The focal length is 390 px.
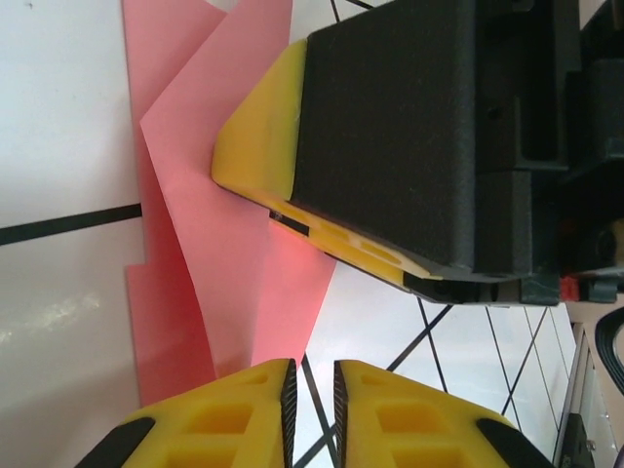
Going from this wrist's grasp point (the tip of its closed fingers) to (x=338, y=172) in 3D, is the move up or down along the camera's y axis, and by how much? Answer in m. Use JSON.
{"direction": "up", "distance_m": 0.047}

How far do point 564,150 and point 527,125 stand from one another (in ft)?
0.034

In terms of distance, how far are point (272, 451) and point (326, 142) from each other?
0.180 feet

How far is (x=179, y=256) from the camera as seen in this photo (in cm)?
11.7

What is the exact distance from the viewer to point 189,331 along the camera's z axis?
115 mm

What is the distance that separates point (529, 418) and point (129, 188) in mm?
370

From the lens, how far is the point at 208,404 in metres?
0.070

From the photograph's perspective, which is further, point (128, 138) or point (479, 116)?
point (128, 138)

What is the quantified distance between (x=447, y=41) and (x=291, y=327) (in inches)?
4.22

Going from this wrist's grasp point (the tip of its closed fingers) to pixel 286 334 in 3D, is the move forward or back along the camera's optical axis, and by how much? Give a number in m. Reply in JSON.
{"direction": "forward", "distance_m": 0.049}

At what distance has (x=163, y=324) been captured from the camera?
0.361 ft

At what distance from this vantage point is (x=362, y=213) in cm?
7.2

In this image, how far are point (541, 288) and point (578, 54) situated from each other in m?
0.049

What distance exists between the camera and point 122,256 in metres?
0.105

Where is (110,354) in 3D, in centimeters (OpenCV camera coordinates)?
(-5.1, 3.0, 9.8)

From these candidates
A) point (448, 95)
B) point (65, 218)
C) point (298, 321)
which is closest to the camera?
point (448, 95)

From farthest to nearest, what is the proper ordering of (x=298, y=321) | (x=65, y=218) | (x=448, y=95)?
(x=298, y=321) > (x=65, y=218) > (x=448, y=95)

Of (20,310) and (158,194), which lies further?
(158,194)

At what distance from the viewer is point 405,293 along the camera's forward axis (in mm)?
212

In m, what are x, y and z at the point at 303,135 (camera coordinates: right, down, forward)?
(-0.001, -0.021, 0.078)

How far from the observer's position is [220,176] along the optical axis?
110 mm

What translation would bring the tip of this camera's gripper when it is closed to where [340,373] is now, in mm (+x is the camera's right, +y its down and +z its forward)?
(5, -5, -13)

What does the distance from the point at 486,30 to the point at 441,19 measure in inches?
0.60

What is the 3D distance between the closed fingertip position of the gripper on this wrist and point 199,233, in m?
0.057

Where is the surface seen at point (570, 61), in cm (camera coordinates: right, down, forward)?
(5.1, -3.4, 7.4)

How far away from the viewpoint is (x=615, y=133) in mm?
66

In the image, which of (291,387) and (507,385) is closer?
(291,387)
